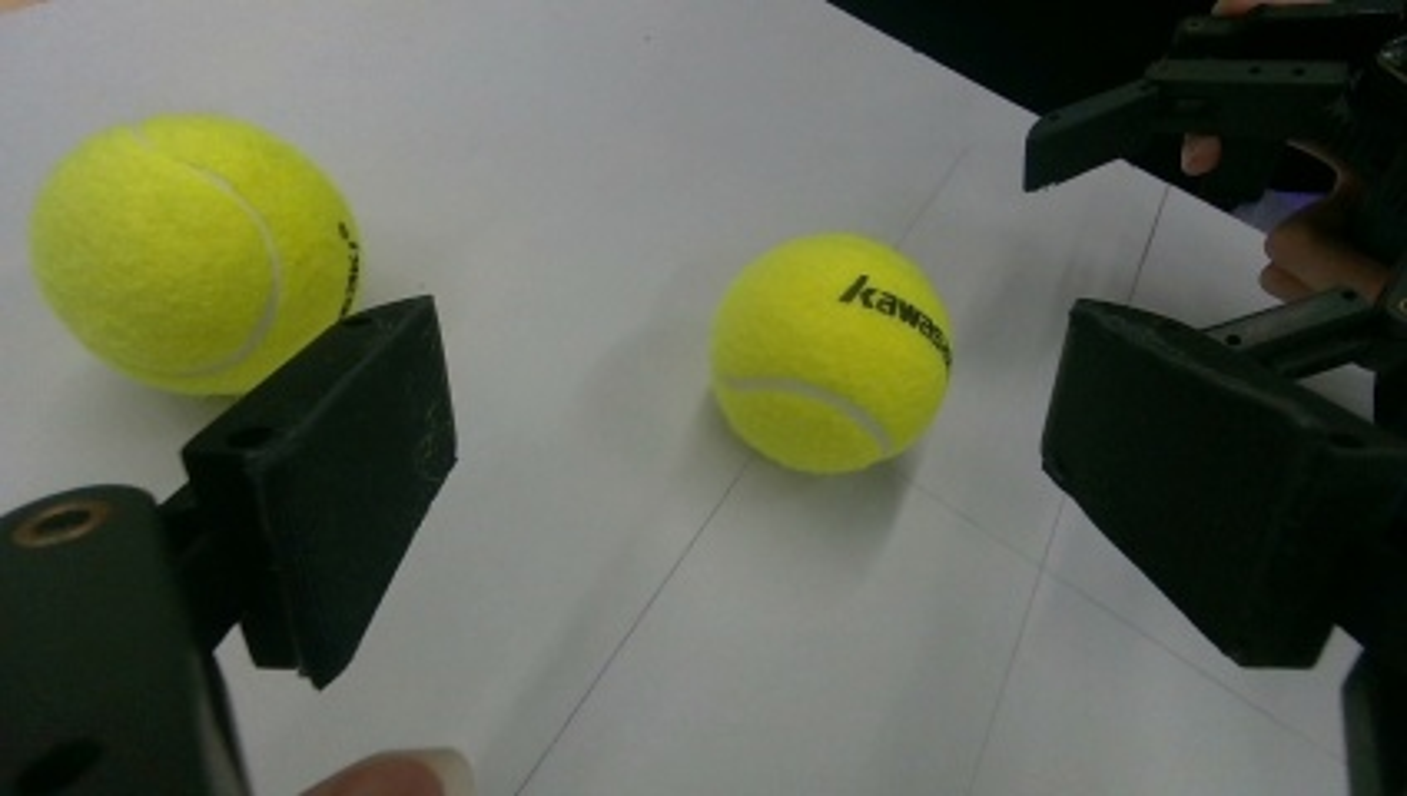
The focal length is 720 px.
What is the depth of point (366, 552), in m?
0.079
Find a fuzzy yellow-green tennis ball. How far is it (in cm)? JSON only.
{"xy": [194, 227], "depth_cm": 14.9}
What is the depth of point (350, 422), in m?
0.076
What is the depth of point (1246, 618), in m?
0.071
